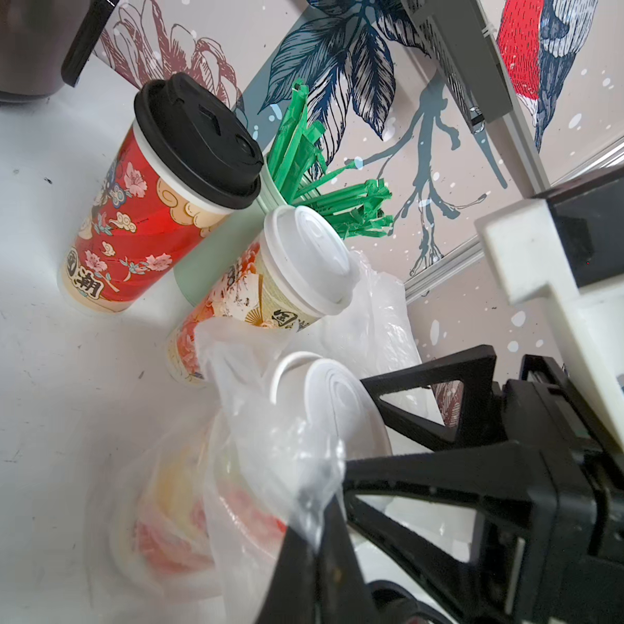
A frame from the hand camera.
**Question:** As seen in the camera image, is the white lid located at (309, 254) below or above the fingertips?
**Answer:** above

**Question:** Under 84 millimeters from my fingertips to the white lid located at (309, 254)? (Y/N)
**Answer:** N

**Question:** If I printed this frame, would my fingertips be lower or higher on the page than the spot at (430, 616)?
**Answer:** higher

